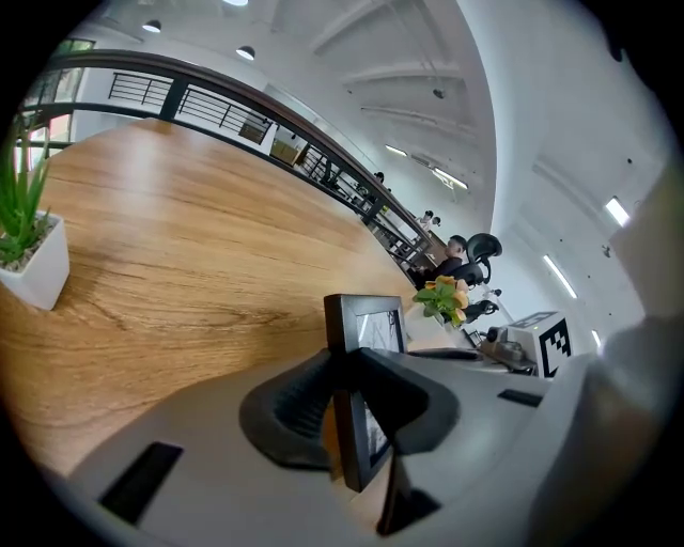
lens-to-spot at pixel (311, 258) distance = 10.5 inches
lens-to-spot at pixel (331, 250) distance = 13.2 inches
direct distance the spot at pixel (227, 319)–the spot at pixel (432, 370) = 5.9 inches
